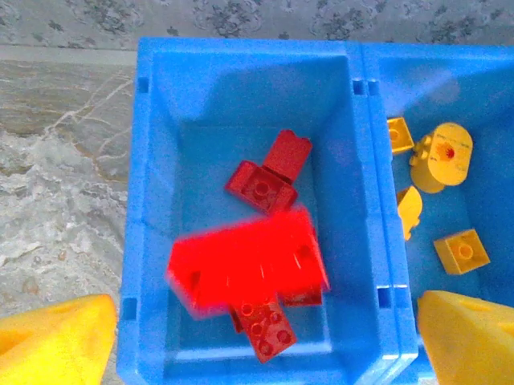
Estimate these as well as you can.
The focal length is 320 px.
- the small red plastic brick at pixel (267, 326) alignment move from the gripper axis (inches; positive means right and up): [0.1, -4.7]
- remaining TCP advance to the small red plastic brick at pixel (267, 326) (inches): 3.9
